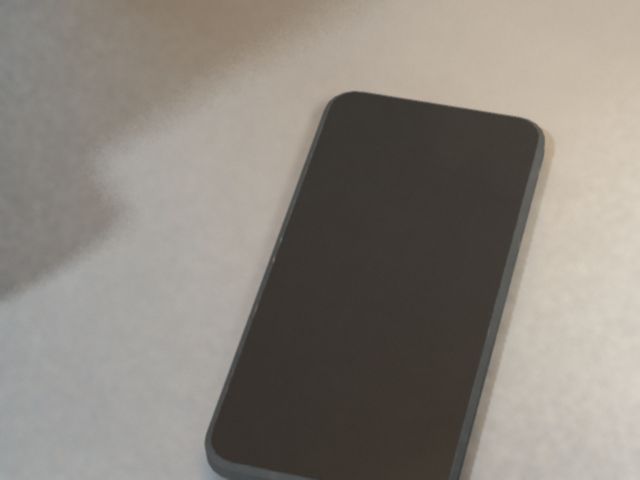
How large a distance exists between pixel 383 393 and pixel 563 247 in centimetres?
8.0

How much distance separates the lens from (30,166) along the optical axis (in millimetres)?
610

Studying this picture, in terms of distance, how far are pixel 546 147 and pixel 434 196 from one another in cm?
4.5

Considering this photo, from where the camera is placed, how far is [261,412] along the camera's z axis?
0.535 metres

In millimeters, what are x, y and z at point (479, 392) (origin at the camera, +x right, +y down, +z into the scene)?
(45, 43, 538)

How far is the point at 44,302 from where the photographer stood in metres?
0.574

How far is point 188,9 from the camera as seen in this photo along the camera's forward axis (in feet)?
2.138

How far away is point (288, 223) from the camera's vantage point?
1.898 feet

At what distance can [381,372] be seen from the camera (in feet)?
1.778

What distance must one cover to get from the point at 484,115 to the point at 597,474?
0.429ft

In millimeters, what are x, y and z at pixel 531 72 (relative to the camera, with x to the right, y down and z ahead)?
(69, -55, 625)

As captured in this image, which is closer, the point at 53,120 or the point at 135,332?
the point at 135,332

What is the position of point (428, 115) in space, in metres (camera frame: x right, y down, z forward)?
(0.034, -0.039, 0.604)

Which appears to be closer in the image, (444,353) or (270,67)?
(444,353)

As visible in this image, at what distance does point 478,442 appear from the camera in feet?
1.756

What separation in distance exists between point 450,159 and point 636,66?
0.078 metres

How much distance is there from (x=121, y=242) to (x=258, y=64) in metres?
0.085

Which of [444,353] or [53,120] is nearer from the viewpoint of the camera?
[444,353]

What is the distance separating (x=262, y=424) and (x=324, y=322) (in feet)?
0.128

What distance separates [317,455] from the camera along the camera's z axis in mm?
525

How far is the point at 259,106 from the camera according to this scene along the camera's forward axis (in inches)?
24.46
